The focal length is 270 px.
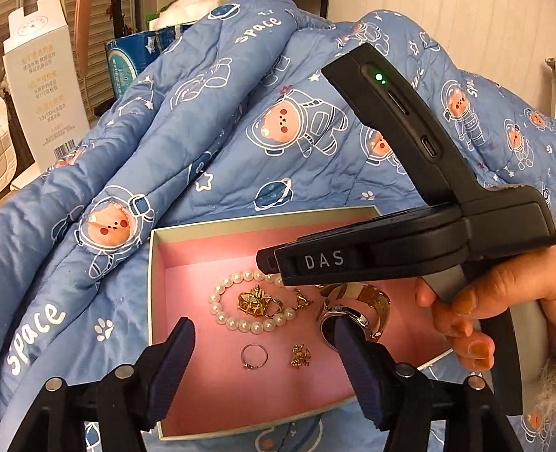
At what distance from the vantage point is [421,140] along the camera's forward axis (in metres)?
0.087

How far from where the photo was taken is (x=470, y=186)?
75 millimetres

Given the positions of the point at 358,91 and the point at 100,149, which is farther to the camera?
the point at 100,149

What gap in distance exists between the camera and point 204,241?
21.1 centimetres

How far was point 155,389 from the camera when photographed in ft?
0.208

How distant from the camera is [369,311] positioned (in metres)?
0.209

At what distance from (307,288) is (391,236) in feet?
0.482

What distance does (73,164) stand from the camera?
189 mm

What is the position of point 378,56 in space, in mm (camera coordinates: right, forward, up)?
(43, 91, 74)

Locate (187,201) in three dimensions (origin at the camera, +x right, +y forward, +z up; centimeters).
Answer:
(-9.5, 26.5, 2.7)

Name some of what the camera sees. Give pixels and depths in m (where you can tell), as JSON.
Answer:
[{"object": "pink-lined box", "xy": [198, 262], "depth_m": 0.227}, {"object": "thin ring", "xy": [255, 355]}, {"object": "blue space-print quilt", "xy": [189, 142], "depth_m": 0.232}, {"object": "small gold charm", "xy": [301, 355], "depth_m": 0.177}, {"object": "white carton", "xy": [45, 86]}, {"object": "pearl bracelet", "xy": [241, 325]}]

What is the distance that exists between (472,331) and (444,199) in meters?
0.073

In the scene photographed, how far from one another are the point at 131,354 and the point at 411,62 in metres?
0.475

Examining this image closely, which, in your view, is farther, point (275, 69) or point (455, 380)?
point (275, 69)

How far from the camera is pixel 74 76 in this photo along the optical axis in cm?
27.8

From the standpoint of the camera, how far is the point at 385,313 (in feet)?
0.652

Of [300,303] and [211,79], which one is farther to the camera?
[211,79]

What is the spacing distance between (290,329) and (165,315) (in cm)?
9.8
